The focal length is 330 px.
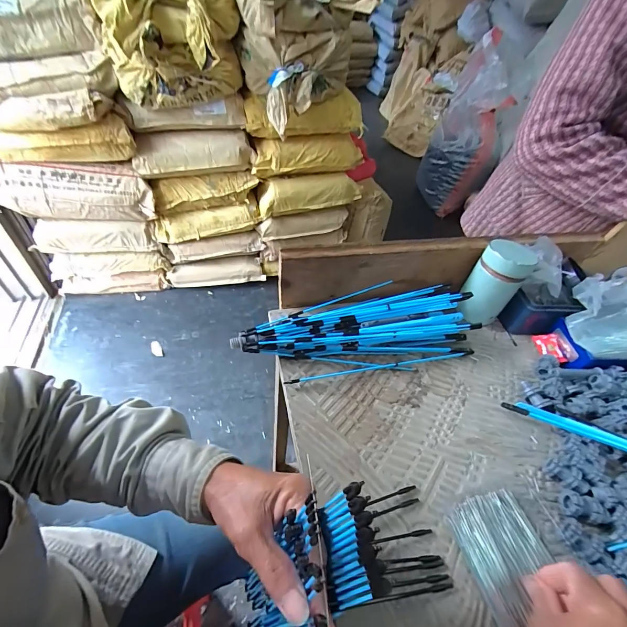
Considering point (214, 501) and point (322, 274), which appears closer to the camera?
point (214, 501)

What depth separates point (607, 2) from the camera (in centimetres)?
42.9

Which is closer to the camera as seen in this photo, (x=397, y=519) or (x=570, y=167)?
(x=397, y=519)

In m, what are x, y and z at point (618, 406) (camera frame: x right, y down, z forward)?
(0.367, 0.111, 0.397)

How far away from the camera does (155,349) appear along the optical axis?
1.259 metres

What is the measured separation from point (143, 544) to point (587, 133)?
2.707 feet

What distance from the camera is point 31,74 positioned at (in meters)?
0.893

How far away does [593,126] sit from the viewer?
18.55 inches

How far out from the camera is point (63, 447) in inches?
10.89

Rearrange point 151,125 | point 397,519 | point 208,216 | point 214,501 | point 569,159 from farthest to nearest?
point 208,216 > point 151,125 > point 569,159 > point 397,519 > point 214,501

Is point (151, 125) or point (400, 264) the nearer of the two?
point (400, 264)

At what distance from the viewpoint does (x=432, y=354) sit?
442 millimetres

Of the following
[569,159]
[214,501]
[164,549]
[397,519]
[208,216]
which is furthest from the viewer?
[208,216]

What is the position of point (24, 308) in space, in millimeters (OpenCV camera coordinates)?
(-1172, -20, 1340)

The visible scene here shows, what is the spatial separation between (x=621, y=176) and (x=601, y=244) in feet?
0.343

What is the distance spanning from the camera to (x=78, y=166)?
3.432 feet

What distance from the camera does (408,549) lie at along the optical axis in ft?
0.975

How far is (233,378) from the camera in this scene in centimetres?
122.2

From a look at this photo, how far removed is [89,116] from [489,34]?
186.7 cm

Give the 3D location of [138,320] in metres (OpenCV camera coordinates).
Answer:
(-0.703, 0.026, 1.326)

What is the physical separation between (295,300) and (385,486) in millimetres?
262

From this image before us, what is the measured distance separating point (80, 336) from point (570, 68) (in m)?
1.568

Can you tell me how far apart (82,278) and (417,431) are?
140.4 cm
